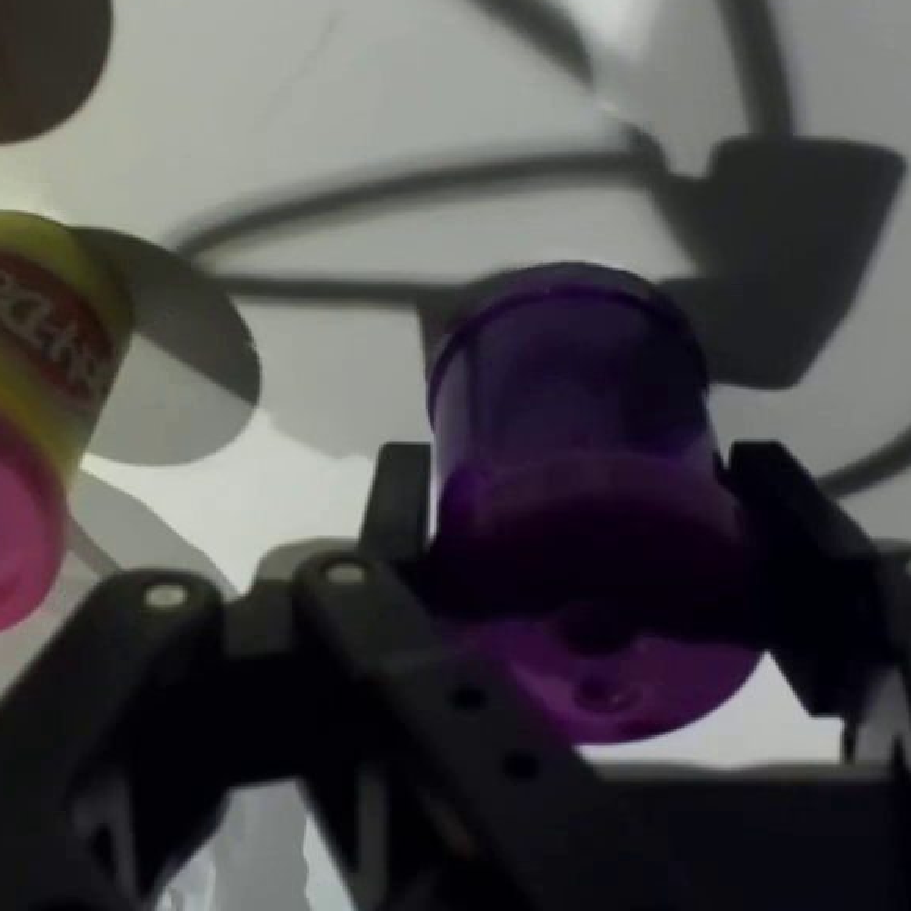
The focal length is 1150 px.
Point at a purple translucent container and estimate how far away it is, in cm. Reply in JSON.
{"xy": [593, 544], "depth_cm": 14.3}
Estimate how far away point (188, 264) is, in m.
0.196
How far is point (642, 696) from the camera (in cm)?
14.9
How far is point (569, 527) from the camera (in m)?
0.142
